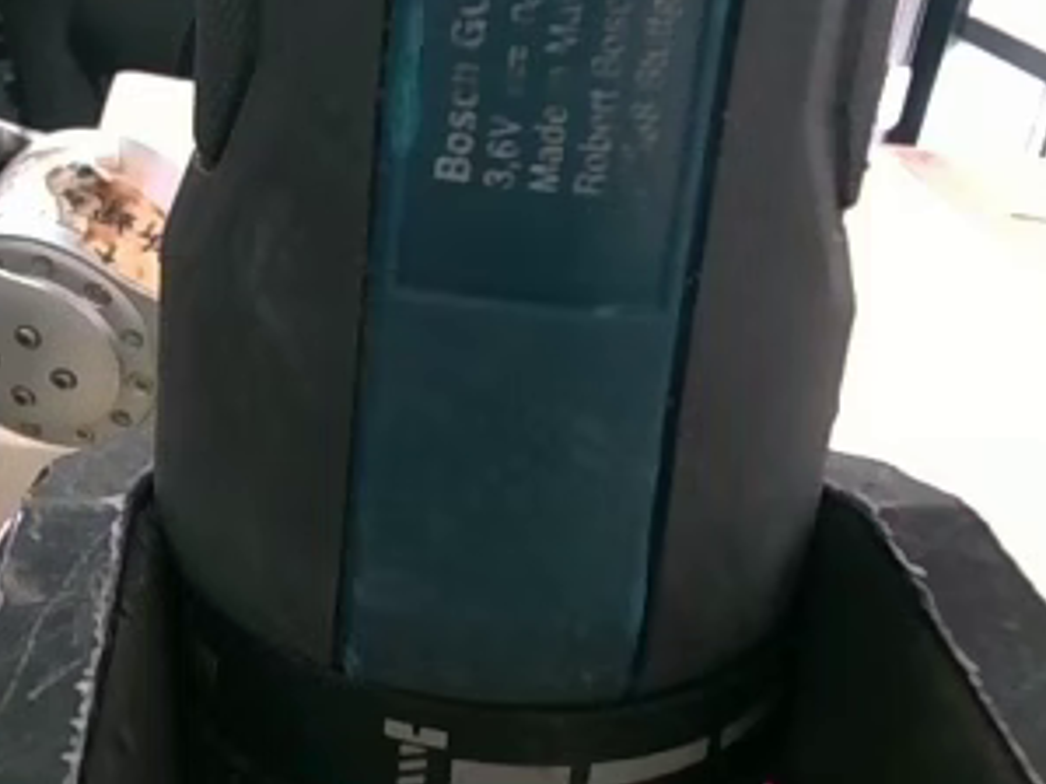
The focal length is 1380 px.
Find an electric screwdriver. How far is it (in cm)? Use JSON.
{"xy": [543, 47], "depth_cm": 6.1}
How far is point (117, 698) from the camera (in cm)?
6.4
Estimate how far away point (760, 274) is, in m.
0.07
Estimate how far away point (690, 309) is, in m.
0.06
